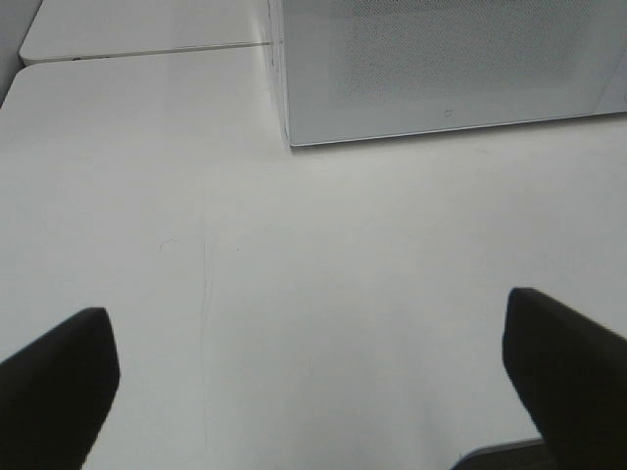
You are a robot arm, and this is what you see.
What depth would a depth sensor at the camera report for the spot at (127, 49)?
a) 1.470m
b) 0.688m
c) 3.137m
b)
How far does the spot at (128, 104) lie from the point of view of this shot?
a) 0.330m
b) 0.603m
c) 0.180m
b)
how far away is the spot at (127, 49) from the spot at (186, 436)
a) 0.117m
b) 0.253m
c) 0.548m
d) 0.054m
c)
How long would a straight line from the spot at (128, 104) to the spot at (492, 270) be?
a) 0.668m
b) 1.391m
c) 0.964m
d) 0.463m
d)
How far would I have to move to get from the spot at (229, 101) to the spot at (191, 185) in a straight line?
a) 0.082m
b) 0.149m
b)
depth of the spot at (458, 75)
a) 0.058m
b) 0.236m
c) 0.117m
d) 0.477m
d)
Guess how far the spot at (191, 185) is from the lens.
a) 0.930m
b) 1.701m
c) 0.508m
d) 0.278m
c)
